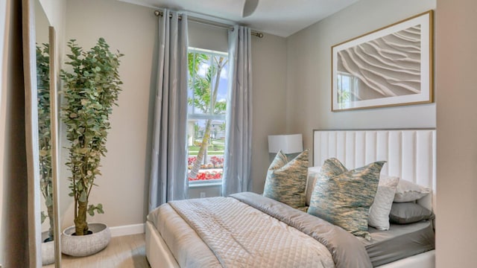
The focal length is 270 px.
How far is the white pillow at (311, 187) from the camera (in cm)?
249.4
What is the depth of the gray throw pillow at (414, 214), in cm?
204.7
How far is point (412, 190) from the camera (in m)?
2.14
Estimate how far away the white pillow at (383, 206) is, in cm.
193.1
